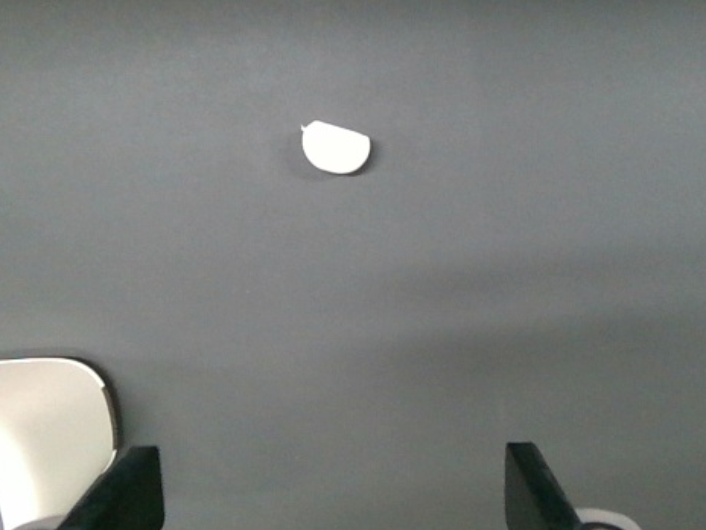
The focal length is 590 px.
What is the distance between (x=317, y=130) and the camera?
1.785ft

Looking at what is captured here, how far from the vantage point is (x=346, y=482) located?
0.632 meters

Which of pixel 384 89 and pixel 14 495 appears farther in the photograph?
pixel 384 89

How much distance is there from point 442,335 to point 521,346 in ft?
0.270

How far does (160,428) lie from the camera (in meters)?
0.625

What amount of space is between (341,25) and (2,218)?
1.249 feet

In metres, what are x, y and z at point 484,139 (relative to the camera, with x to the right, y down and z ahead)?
(0.127, -0.121, 0.563)

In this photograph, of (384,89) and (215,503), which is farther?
(215,503)

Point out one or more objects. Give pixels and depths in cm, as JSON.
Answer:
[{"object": "bun", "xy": [335, 146], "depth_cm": 54.1}]

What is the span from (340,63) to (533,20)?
18.5 centimetres

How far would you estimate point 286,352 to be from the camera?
1.991 feet

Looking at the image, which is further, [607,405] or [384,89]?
[607,405]

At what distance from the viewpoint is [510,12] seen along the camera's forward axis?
1.773 feet

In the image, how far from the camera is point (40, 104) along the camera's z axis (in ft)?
1.857

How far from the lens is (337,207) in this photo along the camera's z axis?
0.579 m

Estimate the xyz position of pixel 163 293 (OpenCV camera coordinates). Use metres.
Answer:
(-0.190, 0.028, 0.598)

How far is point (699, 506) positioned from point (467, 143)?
469 millimetres

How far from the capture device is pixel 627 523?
0.631 meters
